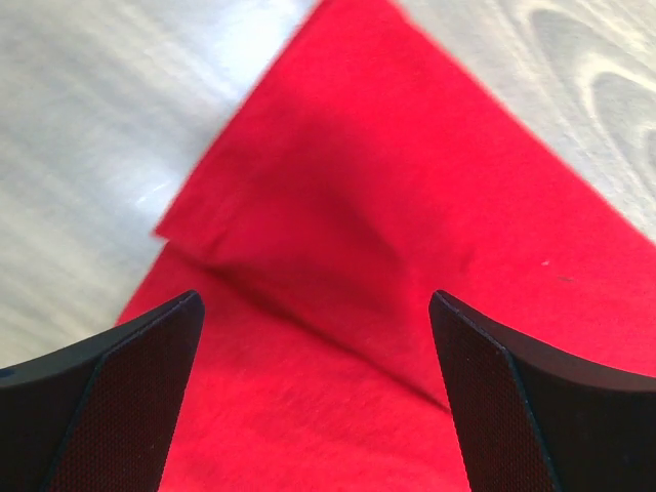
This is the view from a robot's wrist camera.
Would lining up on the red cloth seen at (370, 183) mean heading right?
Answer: Yep.
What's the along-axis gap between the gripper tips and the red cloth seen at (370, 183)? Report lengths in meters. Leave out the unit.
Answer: 0.040
